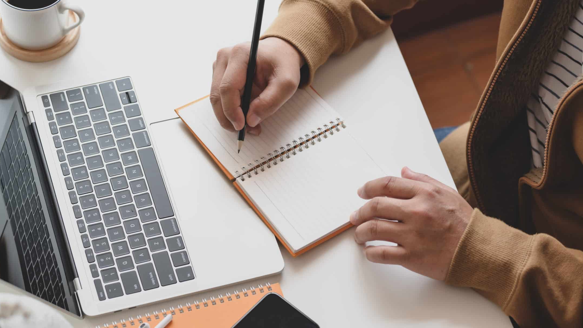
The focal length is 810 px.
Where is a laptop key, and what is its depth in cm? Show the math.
Position in the image: (155, 183)
Edge pixels: (144, 148), (167, 217)
Apparent span = sqrt((167 - 144)**2 + (217 - 148)**2) = 73 px
True span ~ 8.4 cm
Distance = focal length * true span / apparent span = 810 * 8.4 / 73 = 93.2 cm
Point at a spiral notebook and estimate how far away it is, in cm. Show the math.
Position in the image: (292, 166)
Edge pixels: (184, 106), (360, 206)
Apparent span = sqrt((360 - 184)**2 + (206 - 106)**2) = 202 px
True span ~ 23.9 cm
Distance = focal length * true span / apparent span = 810 * 23.9 / 202 = 95.8 cm
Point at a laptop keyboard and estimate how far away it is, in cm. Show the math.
Position in the image: (116, 189)
Edge pixels: (83, 87), (149, 289)
Apparent span = sqrt((149 - 83)**2 + (289 - 87)**2) = 213 px
True span ~ 24.5 cm
Distance = focal length * true span / apparent span = 810 * 24.5 / 213 = 93.2 cm
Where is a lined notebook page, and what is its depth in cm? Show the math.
Position in the image: (271, 133)
Edge pixels: (201, 139), (337, 114)
Apparent span = sqrt((337 - 201)**2 + (139 - 114)**2) = 138 px
True span ~ 16.9 cm
Distance = focal length * true span / apparent span = 810 * 16.9 / 138 = 99.2 cm
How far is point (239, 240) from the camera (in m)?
0.92
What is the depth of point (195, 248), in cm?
91.3
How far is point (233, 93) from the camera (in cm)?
96.0
